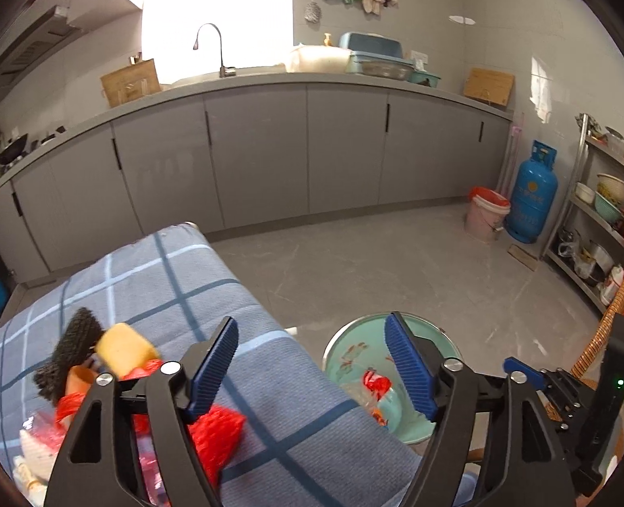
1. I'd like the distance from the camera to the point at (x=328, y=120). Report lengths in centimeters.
roughly 99.3 cm
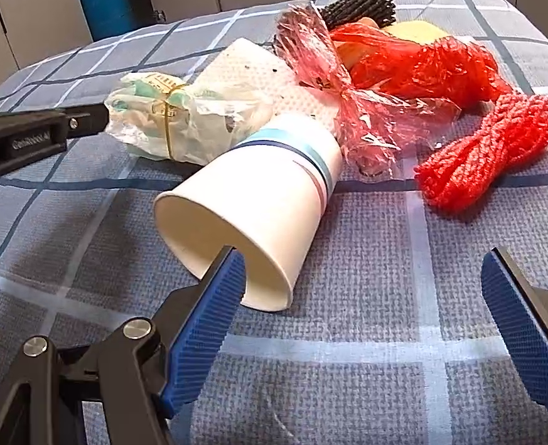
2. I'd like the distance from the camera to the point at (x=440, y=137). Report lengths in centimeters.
roughly 23.0 cm
